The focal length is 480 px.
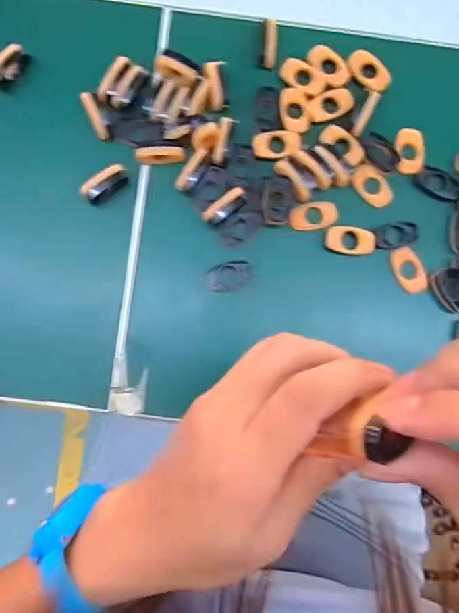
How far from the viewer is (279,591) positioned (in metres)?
0.23

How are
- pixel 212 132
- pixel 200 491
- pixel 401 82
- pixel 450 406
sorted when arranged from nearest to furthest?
pixel 450 406, pixel 200 491, pixel 212 132, pixel 401 82

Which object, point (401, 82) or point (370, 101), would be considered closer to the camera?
point (370, 101)

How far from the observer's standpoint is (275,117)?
1.131 ft

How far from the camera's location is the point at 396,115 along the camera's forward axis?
755 millimetres

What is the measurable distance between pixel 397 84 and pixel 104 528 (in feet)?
2.48

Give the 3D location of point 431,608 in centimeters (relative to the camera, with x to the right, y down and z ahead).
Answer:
(9.3, 13.9, 22.7)

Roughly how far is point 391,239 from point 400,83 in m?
0.51

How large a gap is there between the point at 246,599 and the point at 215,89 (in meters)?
0.31

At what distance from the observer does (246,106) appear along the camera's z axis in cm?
34.4

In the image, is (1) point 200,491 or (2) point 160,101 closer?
(1) point 200,491

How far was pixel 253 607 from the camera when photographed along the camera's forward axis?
22.1 centimetres

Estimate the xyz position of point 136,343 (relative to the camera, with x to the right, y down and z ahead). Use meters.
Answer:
(-0.065, 0.025, 0.335)

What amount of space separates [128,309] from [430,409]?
233 millimetres

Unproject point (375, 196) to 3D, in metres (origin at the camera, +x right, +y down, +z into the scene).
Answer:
(0.105, -0.080, 0.348)

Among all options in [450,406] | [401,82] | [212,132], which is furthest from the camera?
[401,82]

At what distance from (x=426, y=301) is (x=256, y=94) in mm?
191

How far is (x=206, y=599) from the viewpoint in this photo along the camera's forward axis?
0.22 metres

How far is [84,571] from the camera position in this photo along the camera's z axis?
21.8 cm

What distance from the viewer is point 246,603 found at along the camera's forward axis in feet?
0.73

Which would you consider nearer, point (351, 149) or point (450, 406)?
point (450, 406)

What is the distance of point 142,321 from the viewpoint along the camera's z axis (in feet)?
1.10

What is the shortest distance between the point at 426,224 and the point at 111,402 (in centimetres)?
26.1
